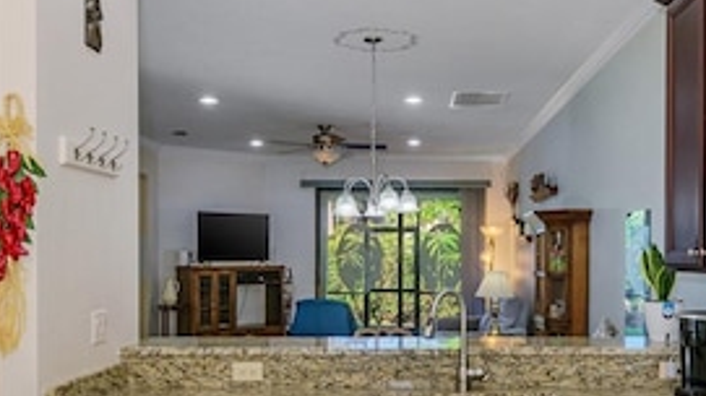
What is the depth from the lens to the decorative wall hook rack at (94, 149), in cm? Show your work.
Edges: (58, 139), (130, 155)
Real span parallel to the image plane: about 26.5 cm
Span in pixels = sqrt((130 - 58)^2 + (155 - 139)^2) = 74 px
Focal length: about 820 px
Distance from the camera = focal length * real span / span in pixels = 820 * 26.5 / 74 = 293.6 cm
